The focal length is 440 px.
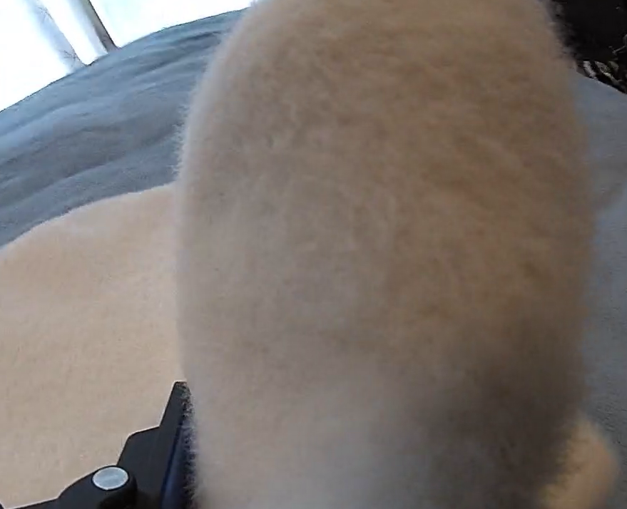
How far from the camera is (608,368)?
163 millimetres

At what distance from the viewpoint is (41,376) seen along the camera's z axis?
126mm

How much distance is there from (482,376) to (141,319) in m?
0.14

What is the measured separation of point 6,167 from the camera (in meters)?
0.48

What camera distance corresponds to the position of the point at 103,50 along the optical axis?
1006 millimetres

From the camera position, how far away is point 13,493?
0.294 ft

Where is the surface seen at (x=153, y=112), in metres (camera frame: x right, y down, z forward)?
(-0.198, -0.185, 0.512)

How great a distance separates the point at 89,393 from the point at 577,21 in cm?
94.9

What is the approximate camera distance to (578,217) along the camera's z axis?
0.06 m

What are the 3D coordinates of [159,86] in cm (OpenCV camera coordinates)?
(-22.0, -25.5, 59.2)

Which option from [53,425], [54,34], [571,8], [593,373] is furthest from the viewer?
[54,34]

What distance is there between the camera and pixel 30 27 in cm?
86.1

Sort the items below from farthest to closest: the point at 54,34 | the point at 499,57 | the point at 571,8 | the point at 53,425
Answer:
1. the point at 54,34
2. the point at 571,8
3. the point at 53,425
4. the point at 499,57

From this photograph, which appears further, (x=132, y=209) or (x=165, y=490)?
(x=132, y=209)

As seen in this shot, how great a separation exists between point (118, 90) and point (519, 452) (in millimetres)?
743

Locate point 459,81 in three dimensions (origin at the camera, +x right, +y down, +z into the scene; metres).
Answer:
(0.020, -0.023, 0.054)

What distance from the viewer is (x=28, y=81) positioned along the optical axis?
95.0 cm

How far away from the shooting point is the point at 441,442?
51mm

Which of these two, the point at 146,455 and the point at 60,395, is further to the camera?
the point at 60,395

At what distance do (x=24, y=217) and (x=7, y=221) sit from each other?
0.03 meters

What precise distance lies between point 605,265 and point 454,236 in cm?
22.0

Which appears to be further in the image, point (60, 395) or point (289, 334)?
point (60, 395)

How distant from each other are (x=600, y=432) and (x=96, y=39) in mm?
1264
